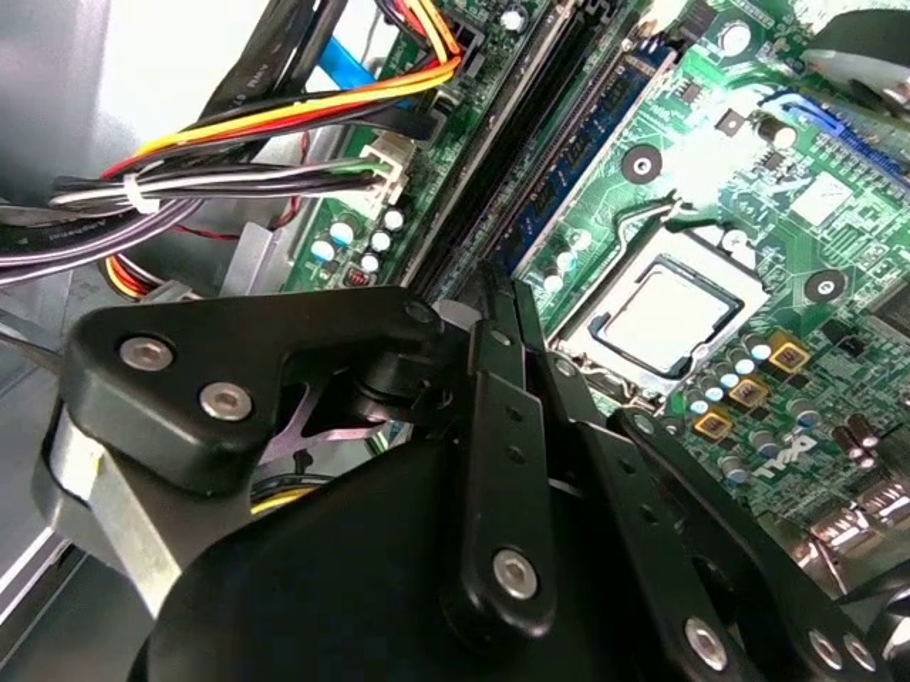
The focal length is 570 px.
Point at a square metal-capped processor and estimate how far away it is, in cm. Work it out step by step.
Location: (677, 294)
Edges: (611, 374), (720, 245)
Span in pixels = sqrt((720 - 611)^2 + (374 - 245)^2) = 169 px
Actual span: about 5.7 cm
Depth = focal length * actual span / span in pixels = 570 * 5.7 / 169 = 19.2 cm
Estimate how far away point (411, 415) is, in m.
0.113
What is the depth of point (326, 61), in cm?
12.9
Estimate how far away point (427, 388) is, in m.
0.117
